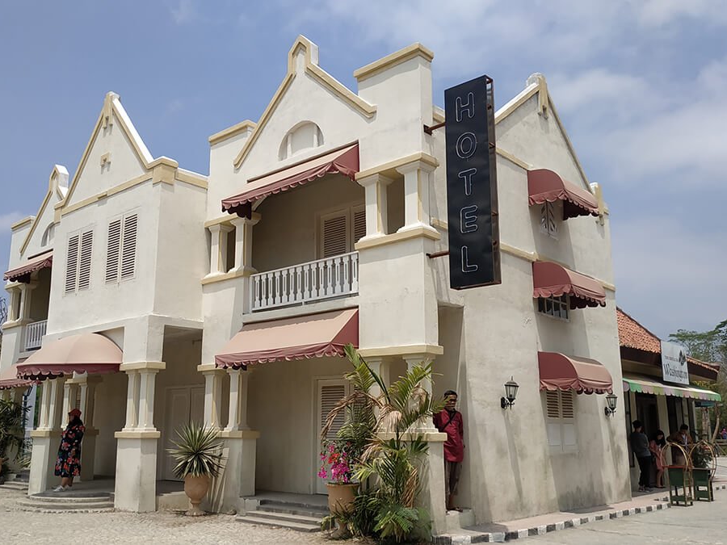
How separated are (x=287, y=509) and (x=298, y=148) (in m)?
6.87

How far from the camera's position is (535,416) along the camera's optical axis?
1382 cm

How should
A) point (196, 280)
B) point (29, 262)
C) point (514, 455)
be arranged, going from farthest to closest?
point (29, 262) → point (196, 280) → point (514, 455)

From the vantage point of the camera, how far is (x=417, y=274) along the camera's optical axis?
1164 cm

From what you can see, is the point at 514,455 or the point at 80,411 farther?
the point at 80,411

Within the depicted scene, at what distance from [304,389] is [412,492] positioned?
4.78 meters

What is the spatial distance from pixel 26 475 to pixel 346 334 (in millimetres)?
13396

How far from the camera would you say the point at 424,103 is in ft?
40.9

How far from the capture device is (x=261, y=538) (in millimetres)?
11151

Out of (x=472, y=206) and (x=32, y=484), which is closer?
(x=472, y=206)

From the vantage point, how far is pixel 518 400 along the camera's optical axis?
13.4 metres

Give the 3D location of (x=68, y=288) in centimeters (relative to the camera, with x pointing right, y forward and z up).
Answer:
(-716, 1740, -39)

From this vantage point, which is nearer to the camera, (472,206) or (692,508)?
(472,206)

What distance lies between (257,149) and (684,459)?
12.1 meters

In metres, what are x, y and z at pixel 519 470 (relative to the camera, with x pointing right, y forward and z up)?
(2.79, 13.10, -3.54)

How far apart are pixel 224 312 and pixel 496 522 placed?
6610 mm

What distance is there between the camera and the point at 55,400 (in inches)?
692

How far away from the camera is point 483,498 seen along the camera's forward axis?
1209cm

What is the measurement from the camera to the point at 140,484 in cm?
1400

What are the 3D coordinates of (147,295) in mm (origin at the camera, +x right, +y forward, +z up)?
(-4467, 14894, -466)

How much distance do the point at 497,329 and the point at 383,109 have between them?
14.6ft

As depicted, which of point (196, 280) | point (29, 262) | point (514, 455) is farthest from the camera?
point (29, 262)

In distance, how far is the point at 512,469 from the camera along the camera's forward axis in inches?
508
